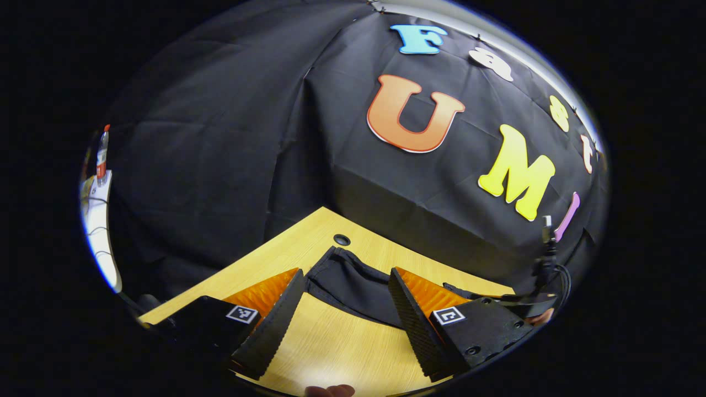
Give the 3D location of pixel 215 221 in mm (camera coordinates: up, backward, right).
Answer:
(-83, -537, -533)

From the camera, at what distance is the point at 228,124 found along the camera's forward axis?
0.404 meters

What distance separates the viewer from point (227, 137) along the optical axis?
1.404 ft

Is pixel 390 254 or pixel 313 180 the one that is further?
pixel 313 180

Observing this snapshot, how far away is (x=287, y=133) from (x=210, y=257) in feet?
2.284

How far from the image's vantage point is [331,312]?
0.842 ft

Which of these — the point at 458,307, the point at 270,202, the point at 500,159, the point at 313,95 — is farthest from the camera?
the point at 270,202

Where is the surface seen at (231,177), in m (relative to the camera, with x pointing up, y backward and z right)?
(0.102, -0.511, -0.426)

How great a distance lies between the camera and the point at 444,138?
1.506 ft

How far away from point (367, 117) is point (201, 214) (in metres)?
0.711

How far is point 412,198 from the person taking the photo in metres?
0.524

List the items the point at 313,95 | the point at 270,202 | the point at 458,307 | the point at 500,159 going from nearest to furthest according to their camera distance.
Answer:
the point at 458,307 → the point at 500,159 → the point at 313,95 → the point at 270,202

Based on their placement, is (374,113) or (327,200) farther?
(327,200)

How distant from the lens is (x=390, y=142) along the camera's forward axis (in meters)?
0.506

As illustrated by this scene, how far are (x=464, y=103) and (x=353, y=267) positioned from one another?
0.652 m

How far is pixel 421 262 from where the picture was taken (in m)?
0.532

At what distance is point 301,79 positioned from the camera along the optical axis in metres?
0.481

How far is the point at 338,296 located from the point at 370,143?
18.99 inches

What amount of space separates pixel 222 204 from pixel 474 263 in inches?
38.84

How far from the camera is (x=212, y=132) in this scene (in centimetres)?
37.6

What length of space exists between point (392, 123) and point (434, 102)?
17.4cm

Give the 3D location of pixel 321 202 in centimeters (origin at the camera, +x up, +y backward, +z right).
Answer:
(0.0, -64.8, -11.3)
